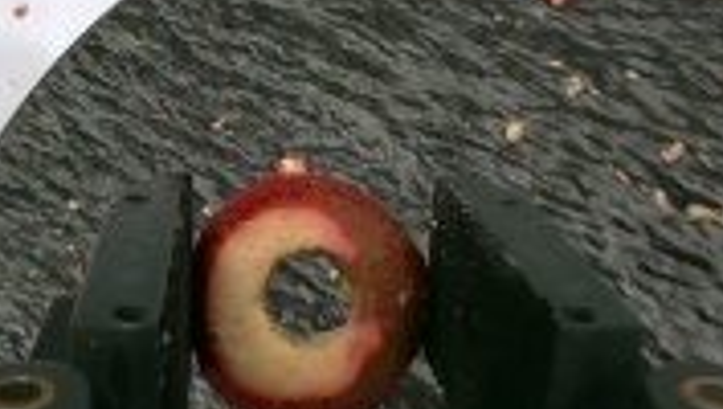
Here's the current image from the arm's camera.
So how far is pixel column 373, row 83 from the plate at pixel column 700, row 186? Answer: Approx. 64 millimeters
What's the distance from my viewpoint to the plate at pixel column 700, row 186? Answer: Approx. 167 millimeters
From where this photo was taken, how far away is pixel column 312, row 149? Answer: Approx. 187 millimeters
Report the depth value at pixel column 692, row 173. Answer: Approx. 168 millimeters
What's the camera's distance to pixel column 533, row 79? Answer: Approx. 179 millimeters
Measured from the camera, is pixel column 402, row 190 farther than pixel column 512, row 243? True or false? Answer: True
